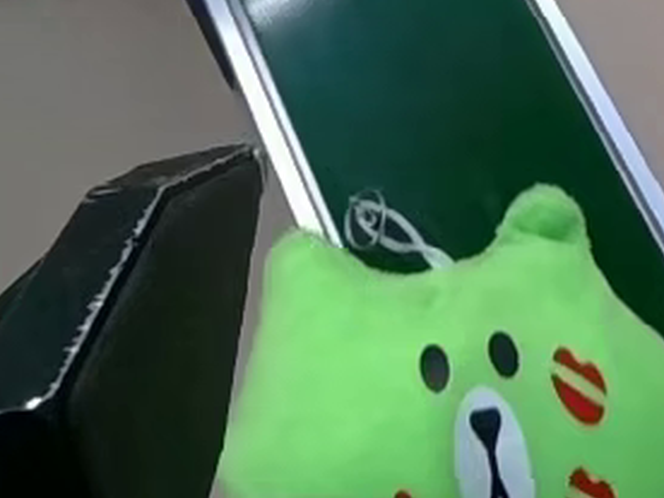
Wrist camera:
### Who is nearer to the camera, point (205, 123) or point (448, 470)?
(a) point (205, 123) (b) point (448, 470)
b

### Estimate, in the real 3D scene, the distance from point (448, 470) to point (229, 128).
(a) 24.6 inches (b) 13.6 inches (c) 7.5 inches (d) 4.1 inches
c

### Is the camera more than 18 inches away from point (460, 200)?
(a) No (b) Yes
a

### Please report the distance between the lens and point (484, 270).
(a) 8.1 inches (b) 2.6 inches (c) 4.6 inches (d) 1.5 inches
a

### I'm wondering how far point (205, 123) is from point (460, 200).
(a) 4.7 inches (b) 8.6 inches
a

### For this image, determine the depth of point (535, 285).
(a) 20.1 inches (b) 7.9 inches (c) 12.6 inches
b

